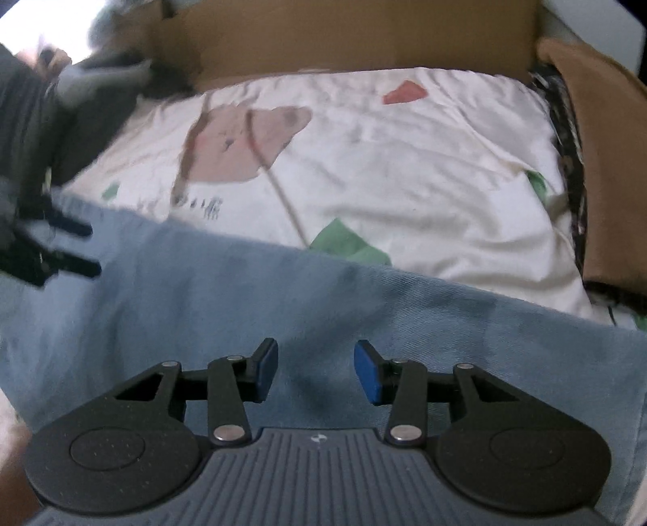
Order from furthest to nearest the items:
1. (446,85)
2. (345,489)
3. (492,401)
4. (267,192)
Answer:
(446,85) > (267,192) > (492,401) > (345,489)

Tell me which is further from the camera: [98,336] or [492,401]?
[98,336]

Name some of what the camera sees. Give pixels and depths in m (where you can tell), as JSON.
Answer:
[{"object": "bed", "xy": [404, 162], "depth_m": 0.277}, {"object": "brown garment", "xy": [607, 162]}]

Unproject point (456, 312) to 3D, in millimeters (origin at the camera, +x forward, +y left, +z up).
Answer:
(180, -90, -26)

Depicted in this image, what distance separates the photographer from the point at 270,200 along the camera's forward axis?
28.2cm

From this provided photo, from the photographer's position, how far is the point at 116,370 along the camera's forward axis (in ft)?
0.679

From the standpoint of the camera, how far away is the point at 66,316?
25.1cm

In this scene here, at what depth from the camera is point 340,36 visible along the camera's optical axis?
16.32 inches

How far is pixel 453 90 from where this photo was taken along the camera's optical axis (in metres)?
0.334

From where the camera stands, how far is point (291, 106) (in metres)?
0.387

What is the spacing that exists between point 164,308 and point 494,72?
21.54 inches

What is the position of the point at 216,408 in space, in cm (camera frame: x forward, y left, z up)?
(6.5, 2.5, -3.3)

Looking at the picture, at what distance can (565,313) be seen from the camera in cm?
15.8

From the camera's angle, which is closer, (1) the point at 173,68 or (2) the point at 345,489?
(2) the point at 345,489

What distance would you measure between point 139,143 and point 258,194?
1.135 ft

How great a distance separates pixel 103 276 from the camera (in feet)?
0.877

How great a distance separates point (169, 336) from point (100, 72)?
668mm

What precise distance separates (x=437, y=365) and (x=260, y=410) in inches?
4.51
